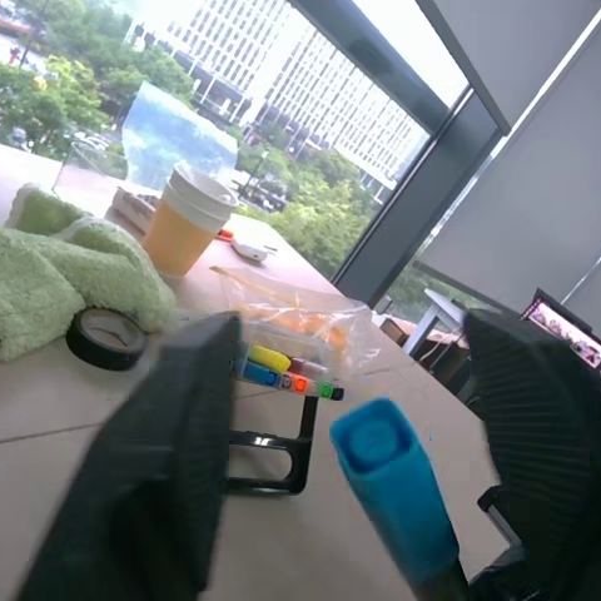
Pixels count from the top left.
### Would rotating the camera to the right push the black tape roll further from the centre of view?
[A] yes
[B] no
A

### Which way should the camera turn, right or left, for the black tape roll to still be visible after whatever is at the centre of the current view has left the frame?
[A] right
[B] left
B

